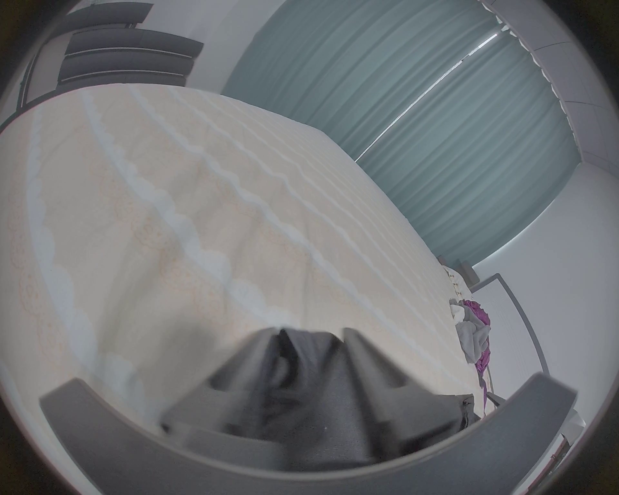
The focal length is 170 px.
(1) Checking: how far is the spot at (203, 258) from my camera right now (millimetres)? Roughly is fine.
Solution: 92
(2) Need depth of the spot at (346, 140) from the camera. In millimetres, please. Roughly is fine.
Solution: 1269
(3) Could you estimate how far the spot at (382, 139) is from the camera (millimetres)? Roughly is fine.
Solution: 1166
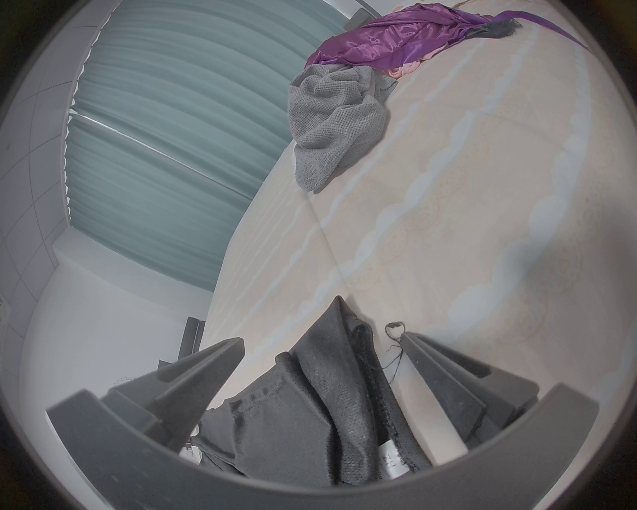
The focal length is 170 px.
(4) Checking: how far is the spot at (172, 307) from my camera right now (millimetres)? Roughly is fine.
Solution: 1815
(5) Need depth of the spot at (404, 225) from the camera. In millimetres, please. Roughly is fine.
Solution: 106
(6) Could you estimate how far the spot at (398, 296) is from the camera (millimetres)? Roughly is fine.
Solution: 92
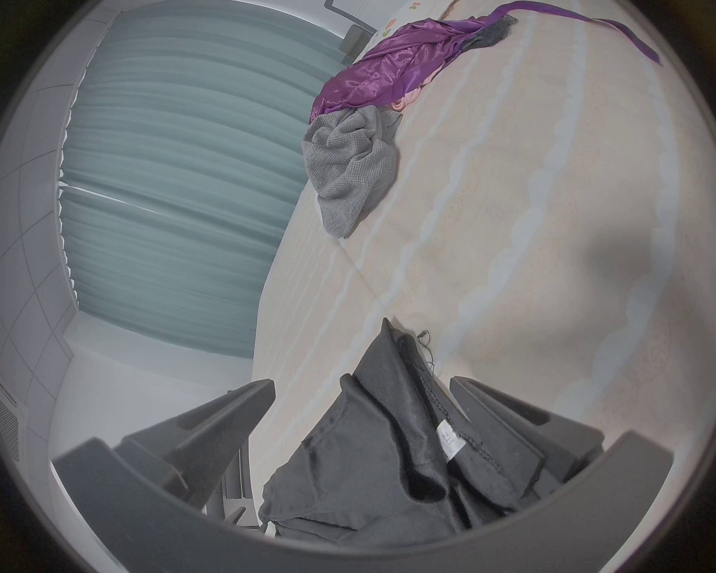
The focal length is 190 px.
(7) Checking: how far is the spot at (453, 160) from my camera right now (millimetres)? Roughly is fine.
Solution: 148
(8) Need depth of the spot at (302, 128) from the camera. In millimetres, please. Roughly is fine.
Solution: 1047
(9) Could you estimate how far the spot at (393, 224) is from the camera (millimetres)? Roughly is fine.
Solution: 203
